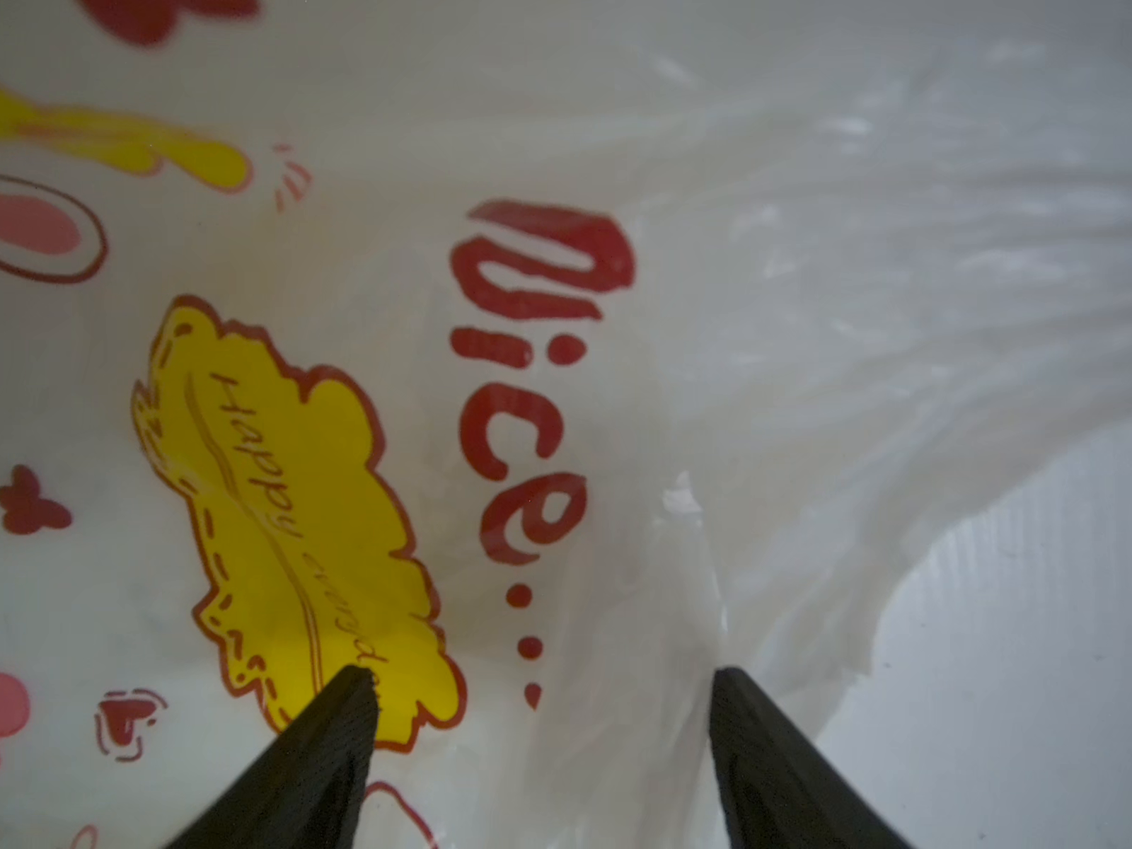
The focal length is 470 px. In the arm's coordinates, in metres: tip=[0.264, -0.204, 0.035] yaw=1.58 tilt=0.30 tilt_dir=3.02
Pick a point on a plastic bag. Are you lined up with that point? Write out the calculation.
Plastic bag: at (497, 355)
Spot straight below the gripper: (542, 624)
Offset right in the picture ≈ -0.009 m
Offset up in the picture ≈ 0.061 m
Picture right, in the arm's axes = (cos(yaw), sin(yaw)) = (cos(1.58), sin(1.58)) = (-0.009, 1.000)
Picture up, in the arm's axes = (-sin(yaw), cos(yaw)) = (-1.000, -0.009)
Move = offset right · picture right + offset up · picture up = -0.009 · (-0.009, 1.000) + 0.061 · (-1.000, -0.009) = (-0.061, -0.010) m
Goal = tip + move = (0.264, -0.204) + (-0.061, -0.010) = (0.203, -0.214) m
Distance to move = √((-0.061)² + (-0.010)²) = 0.062 m
Lined up (within 0.02 m)? 0.062 ≥ 0.02, so no
